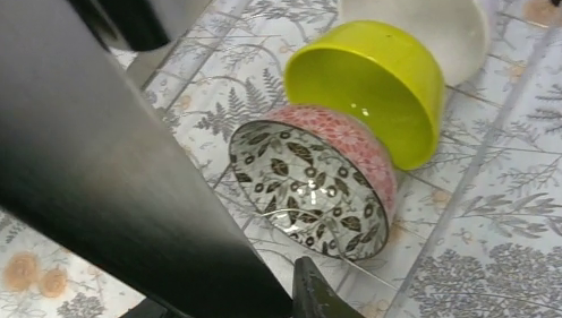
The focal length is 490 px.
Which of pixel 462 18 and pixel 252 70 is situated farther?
pixel 252 70

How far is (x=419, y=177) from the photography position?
0.398 meters

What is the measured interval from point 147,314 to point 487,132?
36.8cm

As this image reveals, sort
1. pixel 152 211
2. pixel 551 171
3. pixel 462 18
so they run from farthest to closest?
pixel 551 171 > pixel 462 18 > pixel 152 211

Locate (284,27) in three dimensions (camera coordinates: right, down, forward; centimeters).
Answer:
(0.3, -13.0, 50.7)

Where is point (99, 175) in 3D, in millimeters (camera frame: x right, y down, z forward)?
(-24, 2, 64)

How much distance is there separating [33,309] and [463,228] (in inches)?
14.53

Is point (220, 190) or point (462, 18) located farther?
point (220, 190)

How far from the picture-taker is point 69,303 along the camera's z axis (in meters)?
0.407

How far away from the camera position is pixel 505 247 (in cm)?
35.9

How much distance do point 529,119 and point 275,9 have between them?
263 mm

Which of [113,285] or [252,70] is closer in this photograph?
[113,285]

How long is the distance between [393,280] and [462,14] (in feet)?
0.619

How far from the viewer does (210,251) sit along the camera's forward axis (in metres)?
0.090

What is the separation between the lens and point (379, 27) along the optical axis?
0.321 metres

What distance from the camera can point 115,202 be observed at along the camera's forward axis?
0.222 feet

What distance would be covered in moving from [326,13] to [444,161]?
0.197 meters

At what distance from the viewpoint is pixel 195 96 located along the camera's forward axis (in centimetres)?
48.9

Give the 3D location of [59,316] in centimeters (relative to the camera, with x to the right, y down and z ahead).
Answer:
(-19.4, 13.7, 40.3)

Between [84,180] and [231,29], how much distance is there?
0.478 meters

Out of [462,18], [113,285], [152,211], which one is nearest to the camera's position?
[152,211]

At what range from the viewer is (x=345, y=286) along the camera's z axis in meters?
0.368

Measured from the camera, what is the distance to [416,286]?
357 millimetres
